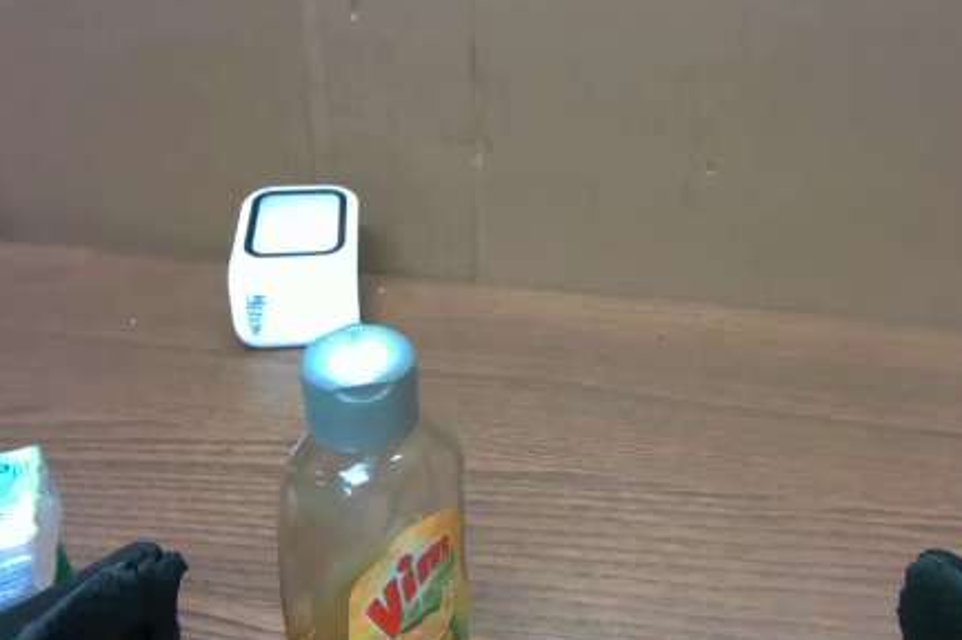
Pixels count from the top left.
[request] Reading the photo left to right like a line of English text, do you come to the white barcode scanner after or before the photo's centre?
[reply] before
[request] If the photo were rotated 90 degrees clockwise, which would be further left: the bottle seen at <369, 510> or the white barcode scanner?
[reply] the bottle
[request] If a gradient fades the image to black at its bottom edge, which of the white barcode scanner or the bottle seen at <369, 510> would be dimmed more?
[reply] the bottle
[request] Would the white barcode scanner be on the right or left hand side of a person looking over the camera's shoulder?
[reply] left
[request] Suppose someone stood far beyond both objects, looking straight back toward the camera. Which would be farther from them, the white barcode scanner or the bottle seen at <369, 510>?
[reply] the bottle
